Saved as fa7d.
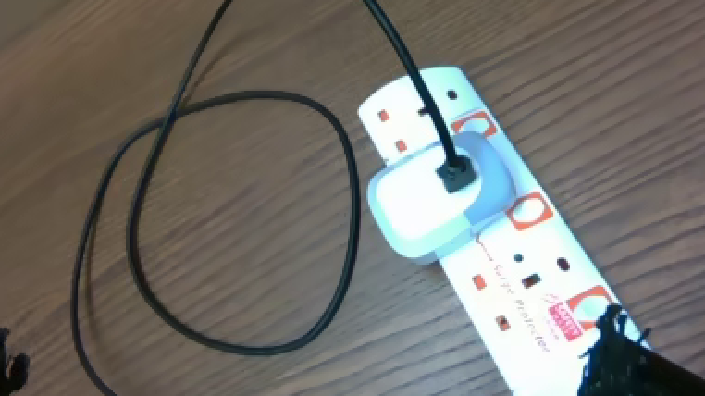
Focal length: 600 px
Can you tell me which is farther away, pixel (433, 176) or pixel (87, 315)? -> pixel (87, 315)
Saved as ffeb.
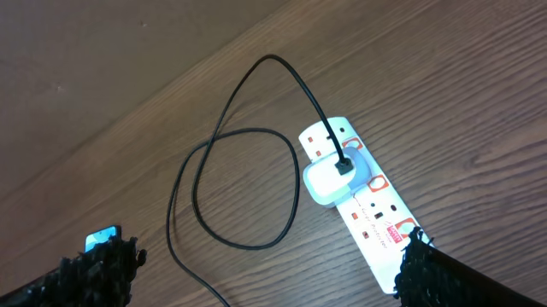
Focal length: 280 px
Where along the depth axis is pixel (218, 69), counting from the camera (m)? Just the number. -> 0.505
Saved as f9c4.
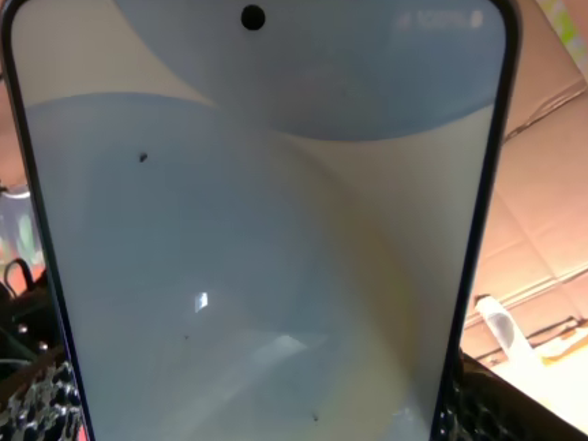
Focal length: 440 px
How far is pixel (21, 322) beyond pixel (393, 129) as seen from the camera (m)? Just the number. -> 0.272
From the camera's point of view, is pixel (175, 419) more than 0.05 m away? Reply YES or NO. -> YES
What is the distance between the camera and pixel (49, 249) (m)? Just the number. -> 0.077
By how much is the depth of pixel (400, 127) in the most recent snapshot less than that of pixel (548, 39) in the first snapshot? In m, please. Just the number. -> 0.295
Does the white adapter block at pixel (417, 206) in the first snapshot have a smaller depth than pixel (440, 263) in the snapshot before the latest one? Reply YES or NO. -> NO
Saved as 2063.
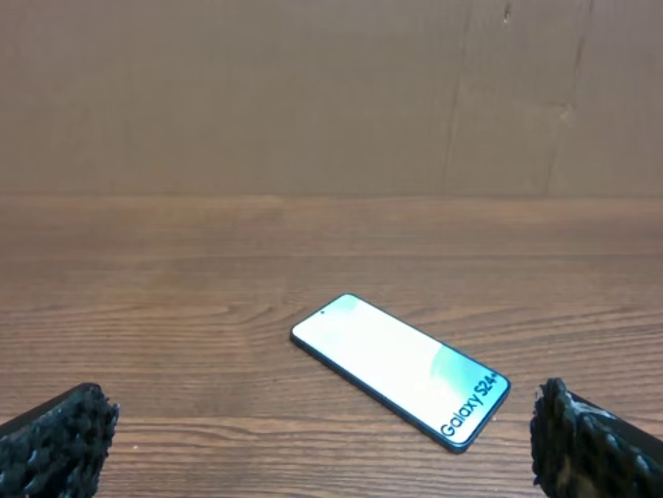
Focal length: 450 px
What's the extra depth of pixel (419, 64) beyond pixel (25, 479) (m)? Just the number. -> 0.475
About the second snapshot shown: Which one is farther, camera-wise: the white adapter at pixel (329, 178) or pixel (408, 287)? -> white adapter at pixel (329, 178)
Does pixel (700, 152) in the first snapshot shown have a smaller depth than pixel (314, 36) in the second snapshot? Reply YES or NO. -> YES
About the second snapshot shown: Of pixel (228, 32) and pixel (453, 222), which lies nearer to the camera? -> pixel (453, 222)
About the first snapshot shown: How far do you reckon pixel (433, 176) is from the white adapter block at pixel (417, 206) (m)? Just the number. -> 0.017
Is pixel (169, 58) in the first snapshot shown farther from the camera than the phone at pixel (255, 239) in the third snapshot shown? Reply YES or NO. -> YES
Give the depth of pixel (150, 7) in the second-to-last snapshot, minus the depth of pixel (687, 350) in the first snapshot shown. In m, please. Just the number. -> -0.243
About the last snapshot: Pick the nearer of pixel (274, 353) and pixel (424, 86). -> pixel (274, 353)
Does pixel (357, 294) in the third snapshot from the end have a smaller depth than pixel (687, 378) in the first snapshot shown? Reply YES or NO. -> NO
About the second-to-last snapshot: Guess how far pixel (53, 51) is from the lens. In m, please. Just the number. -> 0.065
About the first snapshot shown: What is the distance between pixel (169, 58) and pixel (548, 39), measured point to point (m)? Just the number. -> 0.277
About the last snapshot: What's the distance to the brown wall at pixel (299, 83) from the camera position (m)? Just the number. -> 0.555
